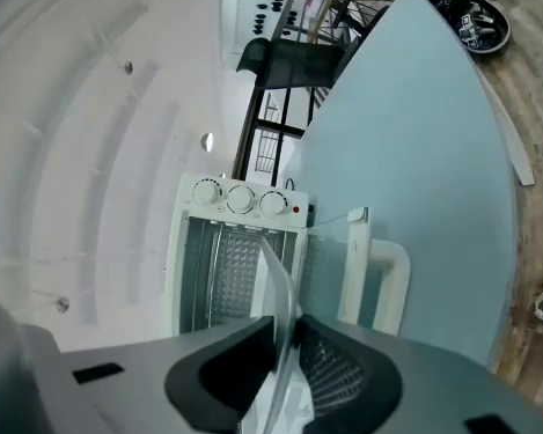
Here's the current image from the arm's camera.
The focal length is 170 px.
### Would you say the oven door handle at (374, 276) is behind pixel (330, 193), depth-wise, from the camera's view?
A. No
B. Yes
A. No

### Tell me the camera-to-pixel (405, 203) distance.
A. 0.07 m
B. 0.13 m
B. 0.13 m

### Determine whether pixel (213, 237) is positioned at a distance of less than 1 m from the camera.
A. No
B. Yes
B. Yes

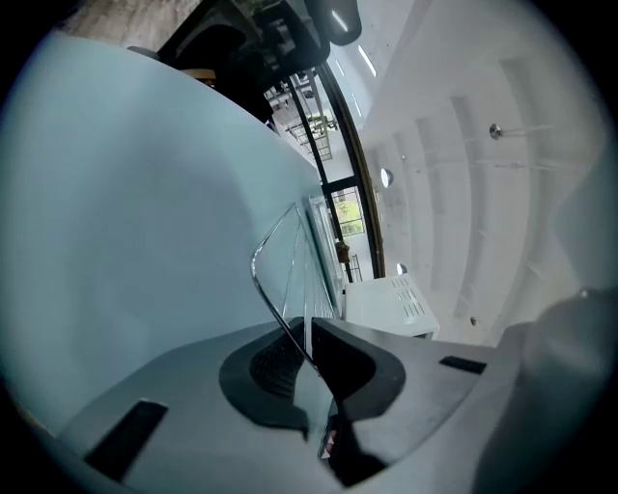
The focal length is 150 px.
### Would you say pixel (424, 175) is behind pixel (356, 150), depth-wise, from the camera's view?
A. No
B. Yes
B. Yes

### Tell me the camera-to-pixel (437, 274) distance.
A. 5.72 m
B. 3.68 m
B. 3.68 m

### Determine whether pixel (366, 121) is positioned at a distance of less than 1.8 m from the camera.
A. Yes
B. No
B. No

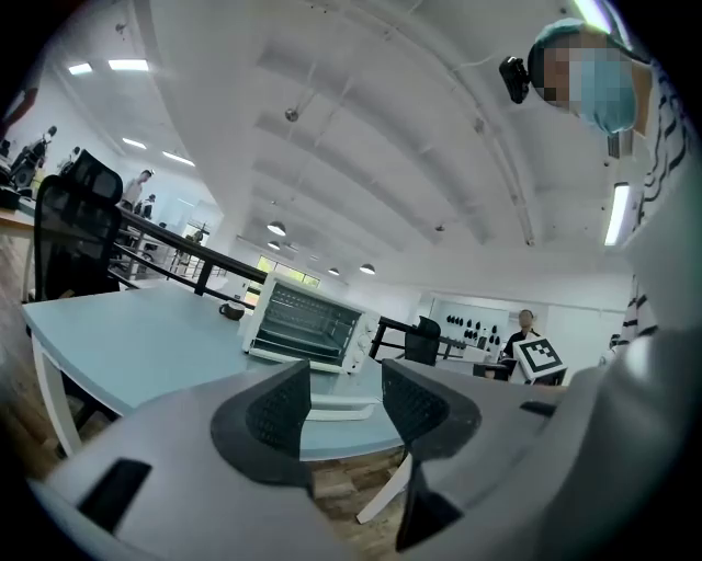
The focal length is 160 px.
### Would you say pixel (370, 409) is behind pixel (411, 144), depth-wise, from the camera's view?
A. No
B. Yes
A. No

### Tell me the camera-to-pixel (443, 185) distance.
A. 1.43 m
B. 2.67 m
B. 2.67 m

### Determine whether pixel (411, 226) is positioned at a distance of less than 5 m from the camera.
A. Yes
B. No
A. Yes

